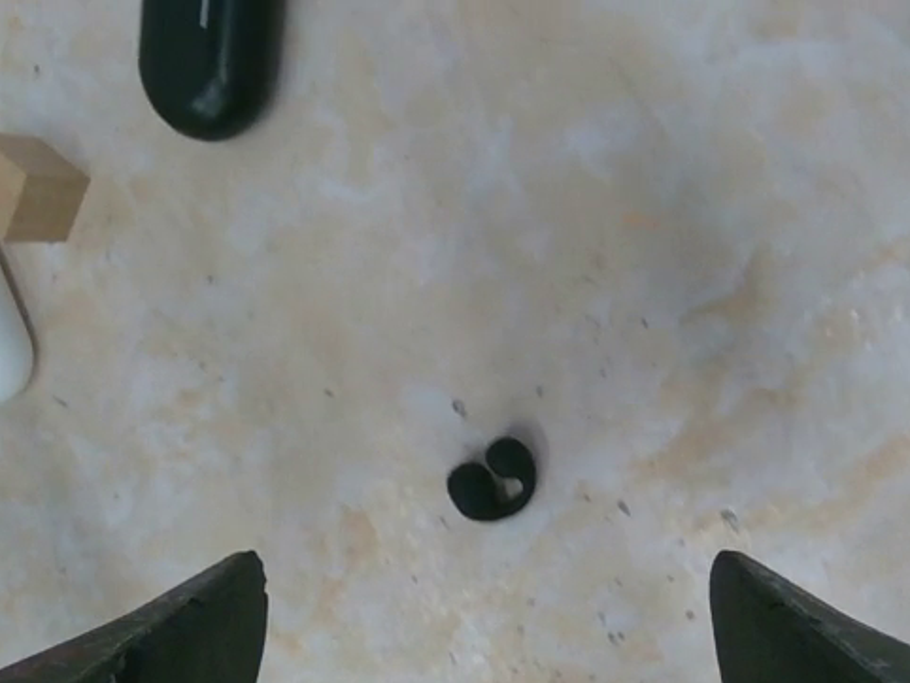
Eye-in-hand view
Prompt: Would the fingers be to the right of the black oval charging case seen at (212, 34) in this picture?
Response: Yes.

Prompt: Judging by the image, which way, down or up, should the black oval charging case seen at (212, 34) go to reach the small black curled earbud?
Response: down

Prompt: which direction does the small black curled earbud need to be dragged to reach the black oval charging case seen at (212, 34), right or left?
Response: left

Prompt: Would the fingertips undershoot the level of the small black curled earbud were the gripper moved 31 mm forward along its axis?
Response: Yes.

